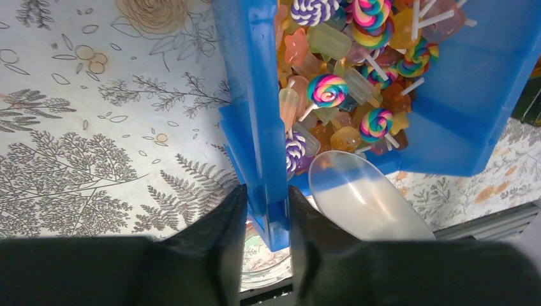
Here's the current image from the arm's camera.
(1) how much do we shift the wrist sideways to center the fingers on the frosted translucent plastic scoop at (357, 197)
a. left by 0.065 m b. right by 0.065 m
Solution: b
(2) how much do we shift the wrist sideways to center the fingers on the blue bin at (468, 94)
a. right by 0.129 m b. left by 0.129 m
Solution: a
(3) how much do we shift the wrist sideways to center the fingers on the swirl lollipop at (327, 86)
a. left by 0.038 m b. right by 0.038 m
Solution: b
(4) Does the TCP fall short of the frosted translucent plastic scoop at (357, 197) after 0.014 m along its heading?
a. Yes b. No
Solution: a
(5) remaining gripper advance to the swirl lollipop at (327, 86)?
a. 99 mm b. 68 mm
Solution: b
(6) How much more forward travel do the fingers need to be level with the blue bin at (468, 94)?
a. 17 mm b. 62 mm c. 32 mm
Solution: b
